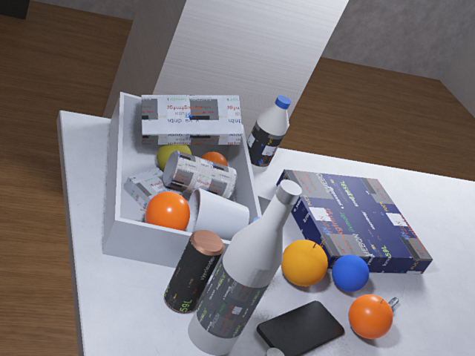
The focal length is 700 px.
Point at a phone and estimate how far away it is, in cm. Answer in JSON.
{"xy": [300, 329], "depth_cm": 114.4}
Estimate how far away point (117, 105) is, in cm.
136.6
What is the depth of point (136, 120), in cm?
141.3
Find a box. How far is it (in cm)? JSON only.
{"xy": [191, 119], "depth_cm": 130.4}
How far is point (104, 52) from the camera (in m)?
3.60
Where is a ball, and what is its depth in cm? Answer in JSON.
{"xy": [350, 273], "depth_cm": 123.6}
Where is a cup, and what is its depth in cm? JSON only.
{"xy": [216, 214], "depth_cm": 118.1}
